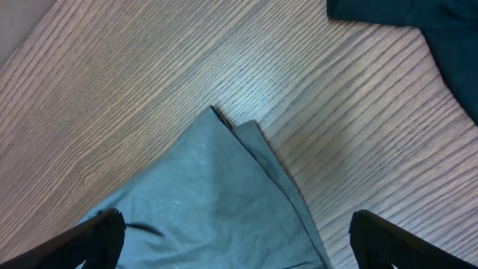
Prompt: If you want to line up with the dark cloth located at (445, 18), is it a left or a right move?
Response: right

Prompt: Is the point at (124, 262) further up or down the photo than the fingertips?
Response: down

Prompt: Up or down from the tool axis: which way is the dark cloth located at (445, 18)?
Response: up

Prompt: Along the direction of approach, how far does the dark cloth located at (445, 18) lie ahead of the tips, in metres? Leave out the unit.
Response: 0.16

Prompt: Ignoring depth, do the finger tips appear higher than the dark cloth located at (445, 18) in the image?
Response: no

